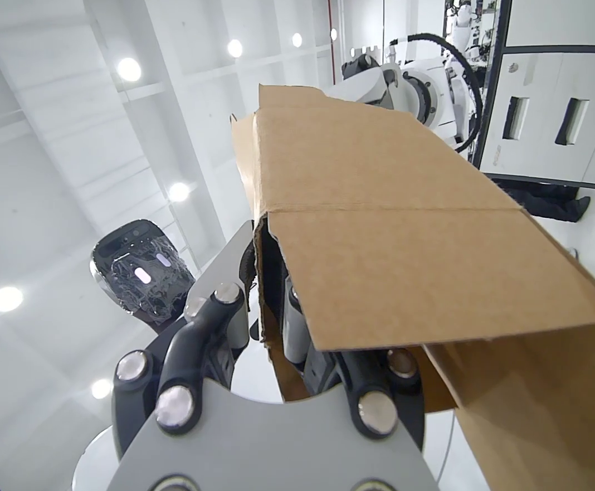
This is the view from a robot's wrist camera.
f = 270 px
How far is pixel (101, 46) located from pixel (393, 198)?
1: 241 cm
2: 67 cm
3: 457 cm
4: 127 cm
3
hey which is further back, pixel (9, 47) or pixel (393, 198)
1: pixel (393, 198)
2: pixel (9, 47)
2
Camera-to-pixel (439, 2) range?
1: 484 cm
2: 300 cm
1
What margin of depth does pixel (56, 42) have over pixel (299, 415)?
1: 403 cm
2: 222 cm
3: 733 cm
2
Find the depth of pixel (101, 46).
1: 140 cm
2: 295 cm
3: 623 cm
2
